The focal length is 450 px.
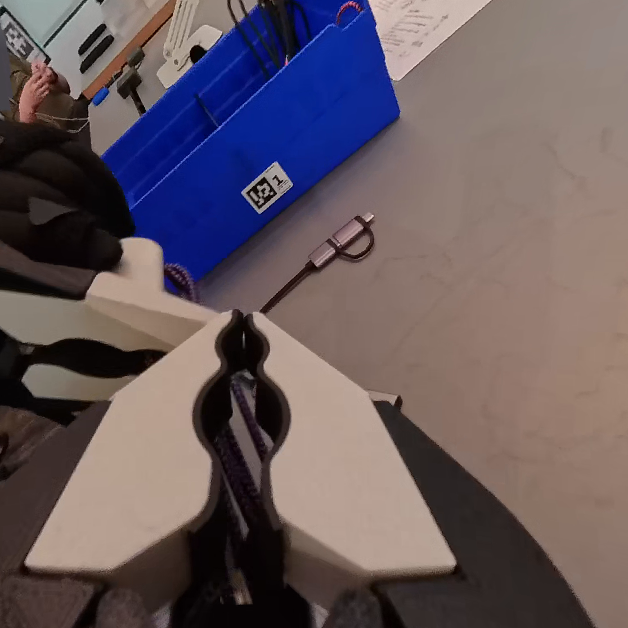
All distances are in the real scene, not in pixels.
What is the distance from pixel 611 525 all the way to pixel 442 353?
0.110m

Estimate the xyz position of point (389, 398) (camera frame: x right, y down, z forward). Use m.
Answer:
(0.038, 0.047, 0.252)

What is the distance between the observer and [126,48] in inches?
59.78

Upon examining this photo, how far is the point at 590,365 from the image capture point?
0.231 metres

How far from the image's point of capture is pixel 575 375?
0.231 metres

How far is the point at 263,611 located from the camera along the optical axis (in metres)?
0.190

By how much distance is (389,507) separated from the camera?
73mm

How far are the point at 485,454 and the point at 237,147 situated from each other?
29.7 centimetres

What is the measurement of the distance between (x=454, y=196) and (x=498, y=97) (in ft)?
0.322

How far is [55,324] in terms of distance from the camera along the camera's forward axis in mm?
151

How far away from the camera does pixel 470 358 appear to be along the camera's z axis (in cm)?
26.1

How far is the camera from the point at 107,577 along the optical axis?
55 mm

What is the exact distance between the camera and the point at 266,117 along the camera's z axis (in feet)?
1.245

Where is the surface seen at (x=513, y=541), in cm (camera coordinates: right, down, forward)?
(2.9, 3.4, 7.0)

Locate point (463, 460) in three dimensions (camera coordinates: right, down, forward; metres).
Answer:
(0.070, 0.072, 0.228)
